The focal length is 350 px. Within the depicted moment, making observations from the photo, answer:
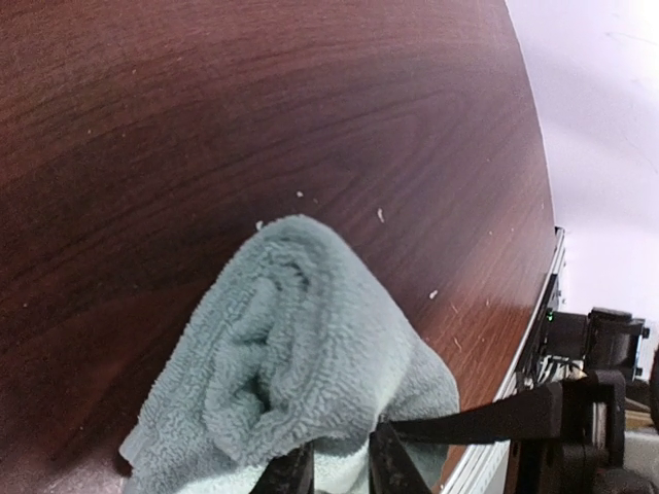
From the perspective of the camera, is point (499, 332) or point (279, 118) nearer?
point (279, 118)

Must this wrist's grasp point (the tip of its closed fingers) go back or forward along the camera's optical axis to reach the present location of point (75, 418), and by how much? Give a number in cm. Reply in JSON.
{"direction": "back", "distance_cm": 1.8}

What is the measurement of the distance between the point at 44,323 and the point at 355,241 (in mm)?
124

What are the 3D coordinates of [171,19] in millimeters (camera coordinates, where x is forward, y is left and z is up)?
(87, 55, 79)

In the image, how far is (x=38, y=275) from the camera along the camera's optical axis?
0.226ft

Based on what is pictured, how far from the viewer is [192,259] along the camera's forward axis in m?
0.10

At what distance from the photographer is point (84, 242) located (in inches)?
3.08

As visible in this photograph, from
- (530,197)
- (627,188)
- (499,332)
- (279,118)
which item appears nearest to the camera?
(279,118)

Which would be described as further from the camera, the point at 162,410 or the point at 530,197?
the point at 530,197

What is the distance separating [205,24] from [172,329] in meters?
0.10

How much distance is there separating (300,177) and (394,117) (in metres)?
0.07

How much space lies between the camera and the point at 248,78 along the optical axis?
11.1 centimetres

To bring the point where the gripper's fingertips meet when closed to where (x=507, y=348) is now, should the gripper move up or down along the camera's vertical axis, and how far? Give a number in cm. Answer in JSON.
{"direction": "down", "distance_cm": 4.2}

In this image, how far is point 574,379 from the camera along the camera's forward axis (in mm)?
109

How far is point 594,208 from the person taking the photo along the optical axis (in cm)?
47.0

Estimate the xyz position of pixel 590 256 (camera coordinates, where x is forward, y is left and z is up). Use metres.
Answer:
(0.530, -0.471, 0.001)

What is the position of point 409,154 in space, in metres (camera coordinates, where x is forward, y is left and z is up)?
(0.180, -0.039, 0.056)

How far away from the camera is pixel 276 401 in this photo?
0.267 ft

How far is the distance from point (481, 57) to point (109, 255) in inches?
12.50

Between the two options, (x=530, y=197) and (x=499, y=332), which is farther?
(x=530, y=197)

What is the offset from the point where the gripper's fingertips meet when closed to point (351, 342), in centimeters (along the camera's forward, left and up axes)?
(-1.0, -0.2, 3.2)

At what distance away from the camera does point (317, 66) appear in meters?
0.13

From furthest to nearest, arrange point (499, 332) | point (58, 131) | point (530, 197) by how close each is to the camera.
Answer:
point (530, 197)
point (499, 332)
point (58, 131)

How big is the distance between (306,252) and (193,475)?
7.5cm

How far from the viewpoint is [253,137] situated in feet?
0.38

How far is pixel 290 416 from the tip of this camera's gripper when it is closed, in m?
0.03

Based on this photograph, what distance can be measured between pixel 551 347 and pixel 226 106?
1.489 ft
